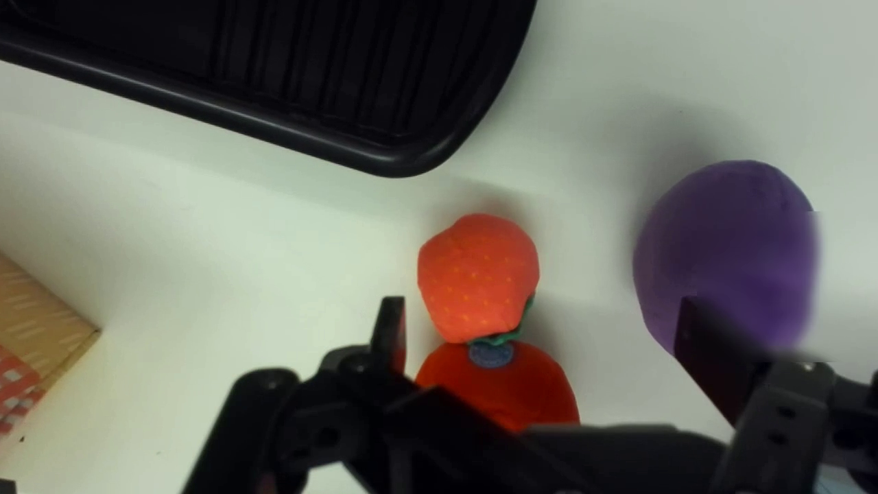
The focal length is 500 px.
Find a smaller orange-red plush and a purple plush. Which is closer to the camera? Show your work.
Smaller orange-red plush: at (519, 393), depth ≈ 20.7 cm
Purple plush: at (727, 242), depth ≈ 16.5 cm
Comparison: 16.5 < 20.7
Closer to the camera: purple plush
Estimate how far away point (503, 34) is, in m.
0.207
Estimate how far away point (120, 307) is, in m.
0.276
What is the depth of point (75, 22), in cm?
23.6
